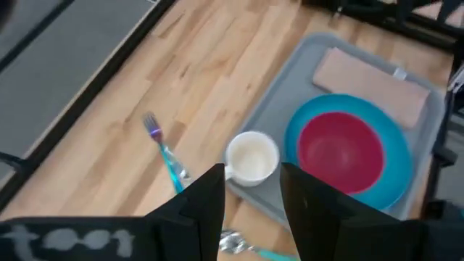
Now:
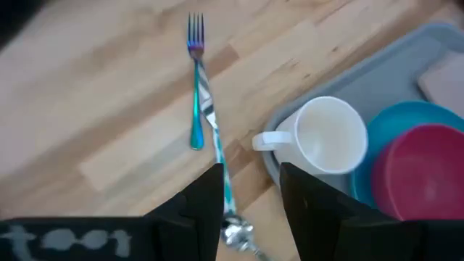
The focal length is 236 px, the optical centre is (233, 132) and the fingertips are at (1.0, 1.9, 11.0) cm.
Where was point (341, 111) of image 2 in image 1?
[253, 137]
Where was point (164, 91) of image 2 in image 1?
[147, 172]
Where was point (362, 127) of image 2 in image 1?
[270, 142]
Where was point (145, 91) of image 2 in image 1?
[135, 178]
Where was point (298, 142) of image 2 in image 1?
[235, 171]
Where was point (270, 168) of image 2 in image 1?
[234, 190]
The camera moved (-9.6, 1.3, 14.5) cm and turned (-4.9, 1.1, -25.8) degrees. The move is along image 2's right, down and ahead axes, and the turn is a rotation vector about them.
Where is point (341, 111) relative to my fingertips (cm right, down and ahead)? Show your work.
Same point in image 1: (253, 137)
Lens distortion: small
With the camera's turn undone = (253, 137) rotated by (4.9, -1.1, 25.8) degrees = (249, 125)
Disparity in x = 249 − 341 = -92 px
Pixels from centre = 249 − 233 = 16 px
Depth = (focal length × move right − pixels from centre × move ahead) / disparity = (236 × (-9.6) − 16 × 14.5) / (-92) = (-2265.6 − 232) / (-92) = -2497.6 / (-92) = 27.1 cm
Right of the camera = (x − centre x) × depth / focal length = (341 − 233) × 27.1 / 236 = 12.4 cm
Down from the camera = (y − centre y) × depth / focal length = (111 − 132) × 27.1 / 236 = -2.4 cm
Offset = (right, down, depth) − fingertips = (12.4, -2.4, 27.1) − (1.0, 1.9, 11.0) = (11.4, -4.3, 16.1) cm
Between the fingers? no
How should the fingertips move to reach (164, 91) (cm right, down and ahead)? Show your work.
Same point in image 1: (147, 172)
Lens distortion: small
With the camera's turn undone = (147, 172) rotated by (4.9, -1.1, 25.8) degrees = (138, 110)
Disparity in x = 138 − 164 = -26 px
Pixels from centre = 138 − 233 = -95 px
Depth = (focal length × move right − pixels from centre × move ahead) / disparity = (236 × (-9.6) − (-95) × 14.5) / (-26) = (-2265.6 − (-1377.5)) / (-26) = -888.1 / (-26) = 34.2 cm
Right of the camera = (x − centre x) × depth / focal length = (164 − 233) × 34.2 / 236 = -10.0 cm
Down from the camera = (y − centre y) × depth / focal length = (91 − 132) × 34.2 / 236 = -5.9 cm
Offset = (right, down, depth) − fingertips = (-10.0, -5.9, 34.2) − (1.0, 1.9, 11.0) = (-11.0, -7.8, 23.2) cm
Between the fingers? no
